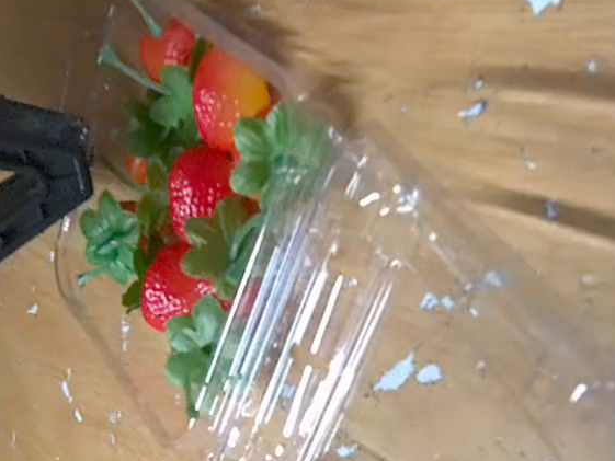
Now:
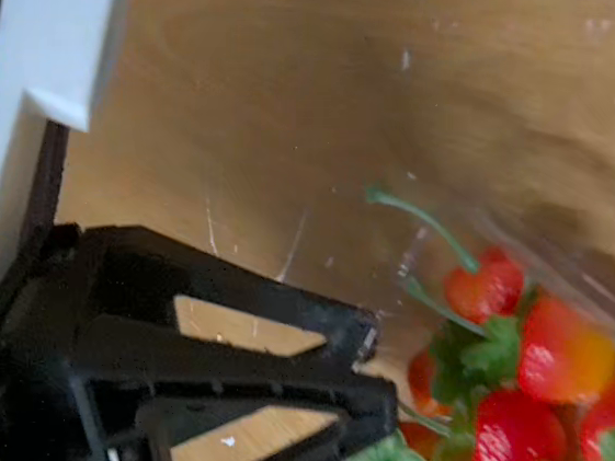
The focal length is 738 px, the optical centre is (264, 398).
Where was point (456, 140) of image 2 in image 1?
out of view
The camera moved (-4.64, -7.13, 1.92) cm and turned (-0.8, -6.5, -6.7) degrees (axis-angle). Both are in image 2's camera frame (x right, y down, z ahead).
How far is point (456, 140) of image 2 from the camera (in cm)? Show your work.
Match in image 1: out of view, so can't triangulate
Estimated depth ≈ 22.3 cm
